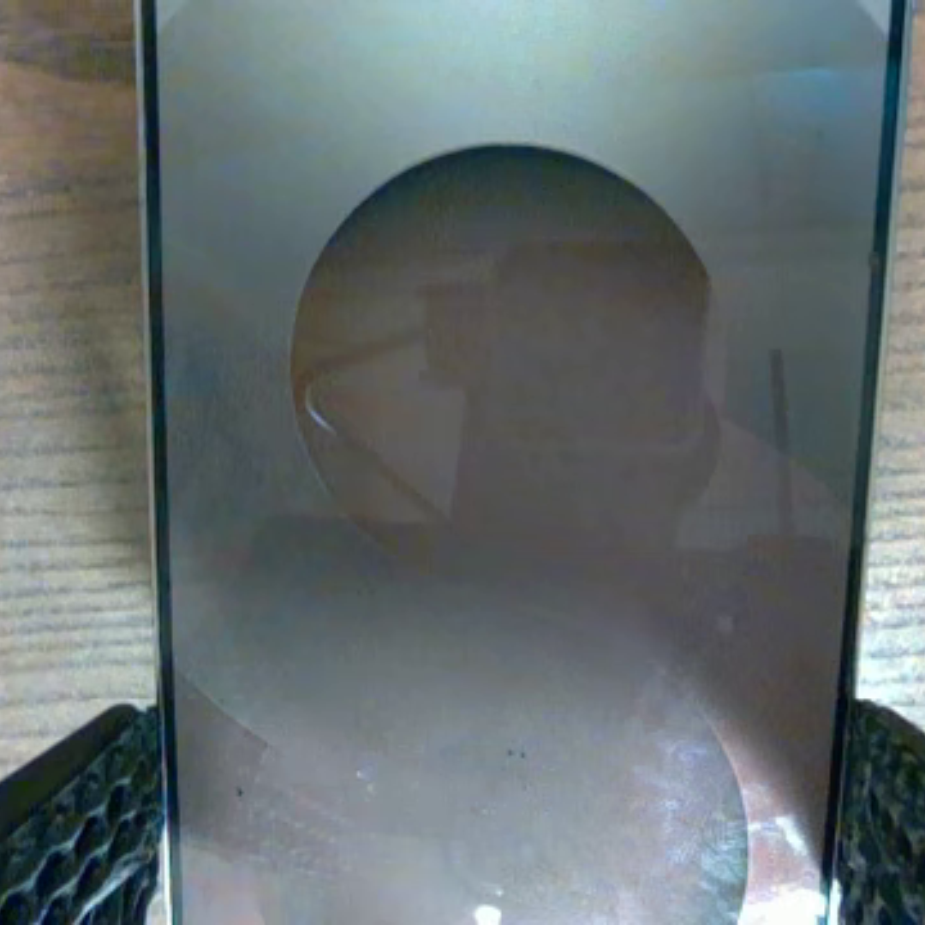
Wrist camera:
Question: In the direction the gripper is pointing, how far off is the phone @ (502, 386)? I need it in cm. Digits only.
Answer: 1.6

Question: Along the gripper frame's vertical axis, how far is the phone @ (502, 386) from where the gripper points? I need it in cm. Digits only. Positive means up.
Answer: 3.9

